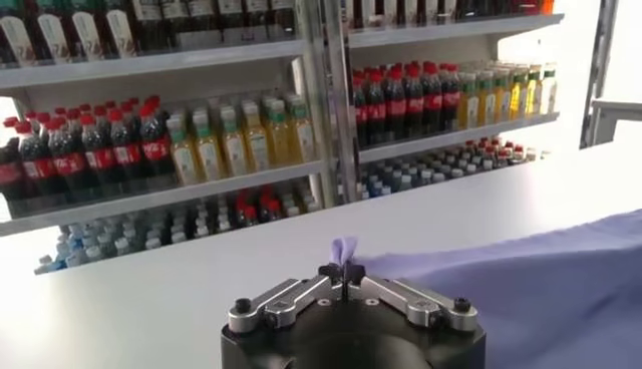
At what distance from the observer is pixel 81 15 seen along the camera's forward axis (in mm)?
807

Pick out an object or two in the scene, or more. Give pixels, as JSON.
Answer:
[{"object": "cloth", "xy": [562, 290]}]

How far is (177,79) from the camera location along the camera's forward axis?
1.182 m

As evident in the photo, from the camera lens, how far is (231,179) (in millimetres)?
983

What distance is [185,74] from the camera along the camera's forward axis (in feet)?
3.879

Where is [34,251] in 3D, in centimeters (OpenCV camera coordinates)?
(-91.1, 19.5, 104.3)

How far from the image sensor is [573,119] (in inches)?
53.15

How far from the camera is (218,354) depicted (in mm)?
281

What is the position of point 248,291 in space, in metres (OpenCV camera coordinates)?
(-0.078, 0.109, 0.356)

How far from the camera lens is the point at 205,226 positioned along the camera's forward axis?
3.460 feet

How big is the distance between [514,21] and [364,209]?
1055 mm

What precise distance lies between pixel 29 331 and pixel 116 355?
0.122 m

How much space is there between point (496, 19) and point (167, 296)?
1273 mm

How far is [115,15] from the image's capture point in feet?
2.718

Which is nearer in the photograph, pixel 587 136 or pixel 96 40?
pixel 96 40

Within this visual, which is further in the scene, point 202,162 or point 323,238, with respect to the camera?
point 202,162

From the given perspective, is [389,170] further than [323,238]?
Yes

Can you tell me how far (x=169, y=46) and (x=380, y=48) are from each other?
32.49 inches
